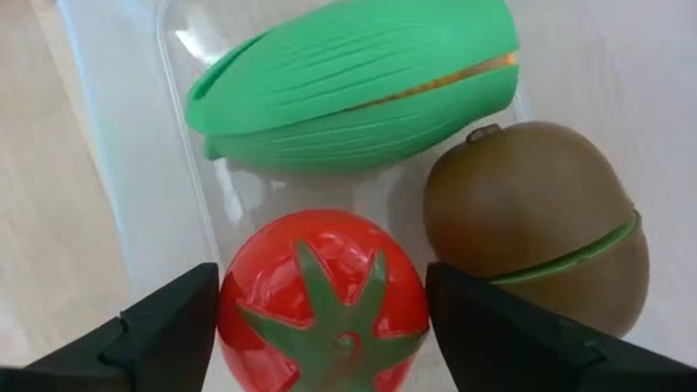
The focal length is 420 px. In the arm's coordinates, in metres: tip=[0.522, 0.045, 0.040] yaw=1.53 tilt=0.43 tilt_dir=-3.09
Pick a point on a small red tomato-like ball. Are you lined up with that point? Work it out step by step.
Small red tomato-like ball: at (325, 316)
Where the gripper would land: (327, 285)
Error right in the image ≈ -0.001 m
Error up in the image ≈ -0.005 m
Image right, in the arm's axes = (cos(yaw), sin(yaw)) = (cos(1.53), sin(1.53)) = (0.041, 0.999)
Image up, in the arm's axes = (-sin(yaw), cos(yaw)) = (-0.999, 0.041)
Move = error right × image right + error up × image up = -0.001 × (0.041, 0.999) + (-0.005) × (-0.999, 0.041) = (0.005, -0.001) m
New position = tip + move = (0.522, 0.045) + (0.005, -0.001) = (0.527, 0.044) m
Distance to move = √(0.005² + (-0.001)²) = 0.005 m
Lined up (within 0.02 m)? 0.005 < 0.02, so yes
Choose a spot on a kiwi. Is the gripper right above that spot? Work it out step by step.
Kiwi: at (534, 221)
Where the gripper would land: (327, 285)
Error right in the image ≈ 0.048 m
Error up in the image ≈ 0.016 m
Image right, in the arm's axes = (cos(yaw), sin(yaw)) = (cos(1.53), sin(1.53)) = (0.041, 0.999)
Image up, in the arm's axes = (-sin(yaw), cos(yaw)) = (-0.999, 0.041)
Move = error right × image right + error up × image up = 0.048 × (0.041, 0.999) + 0.016 × (-0.999, 0.041) = (-0.014, 0.049) m
New position = tip + move = (0.522, 0.045) + (-0.014, 0.049) = (0.508, 0.094) m
Distance to move = √((-0.014)² + 0.049²) = 0.051 m
Lined up (within 0.02 m)? 0.051 ≥ 0.02, so no
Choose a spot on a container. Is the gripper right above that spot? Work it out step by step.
Container: at (154, 25)
Where the gripper would land: (327, 285)
Error right in the image ≈ -0.060 m
Error up in the image ≈ 0.090 m
Image right, in the arm's axes = (cos(yaw), sin(yaw)) = (cos(1.53), sin(1.53)) = (0.041, 0.999)
Image up, in the arm's axes = (-sin(yaw), cos(yaw)) = (-0.999, 0.041)
Move = error right × image right + error up × image up = -0.060 × (0.041, 0.999) + 0.090 × (-0.999, 0.041) = (-0.092, -0.056) m
New position = tip + move = (0.522, 0.045) + (-0.092, -0.056) = (0.430, -0.011) m
Distance to move = √((-0.092)² + (-0.056)²) = 0.108 m
Lined up (within 0.02 m)? 0.108 ≥ 0.02, so no
